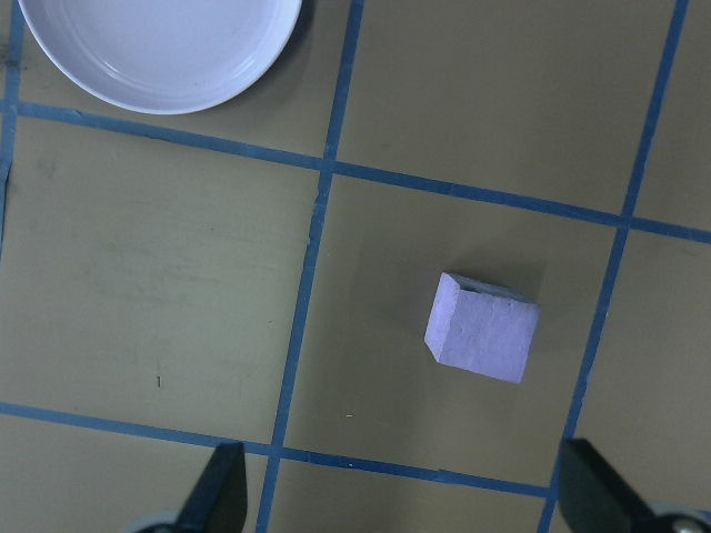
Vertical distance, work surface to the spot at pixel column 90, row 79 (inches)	0.8
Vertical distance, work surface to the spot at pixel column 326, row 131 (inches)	0.0
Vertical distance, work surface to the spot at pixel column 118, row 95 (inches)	0.8
